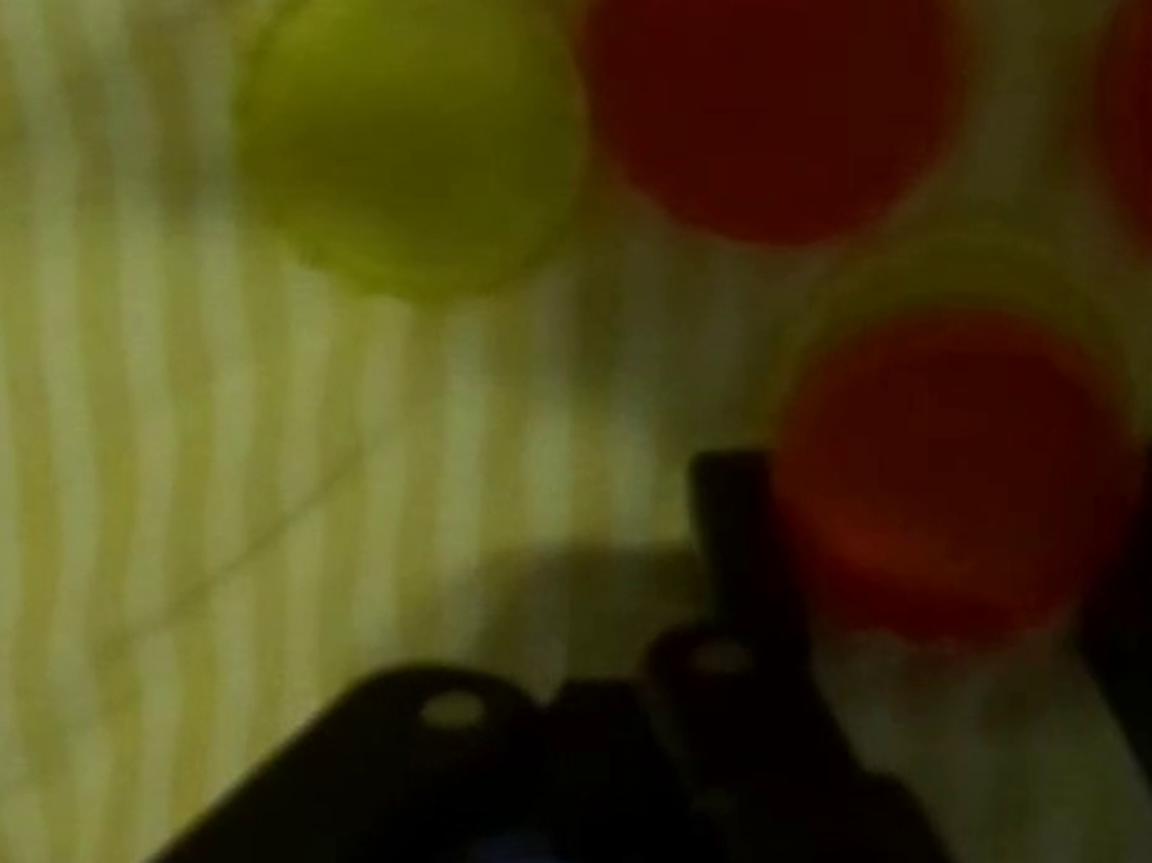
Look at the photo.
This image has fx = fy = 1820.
Q: gripper aperture needed for the orange circle at (959,471)?
A: ~3.0 cm
Q: How far does the camera sit from the orange circle at (959,471)?
A: ~14.5 cm
